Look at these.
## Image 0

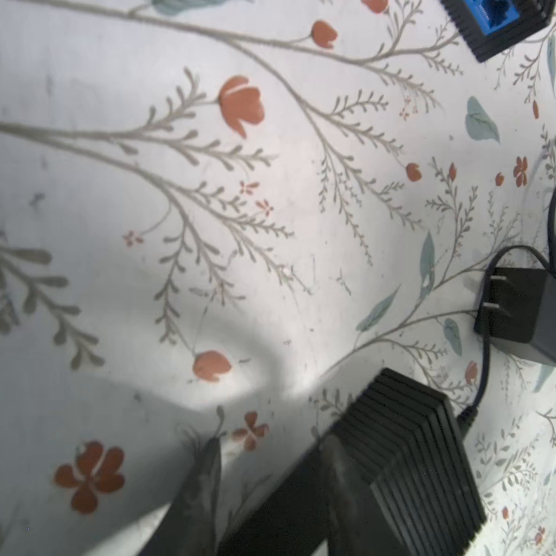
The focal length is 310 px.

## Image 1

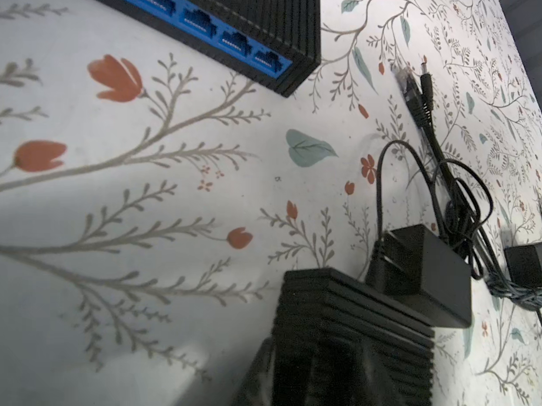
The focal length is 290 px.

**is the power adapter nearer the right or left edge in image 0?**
right

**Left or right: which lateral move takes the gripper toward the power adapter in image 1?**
right

